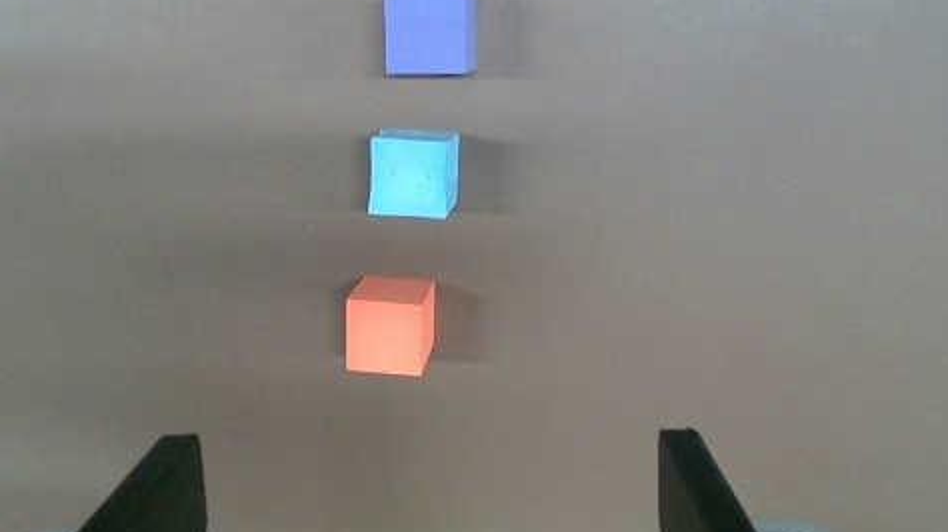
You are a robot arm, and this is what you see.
The side-to-side move that centers the gripper on the blue block at 413,161 is 3.8 cm to the left.
The depth of the blue block at 413,161 is 58.8 cm.
According to the wrist camera, the blue block at 413,161 sits relative to the claw's center line at 1.2 cm up.
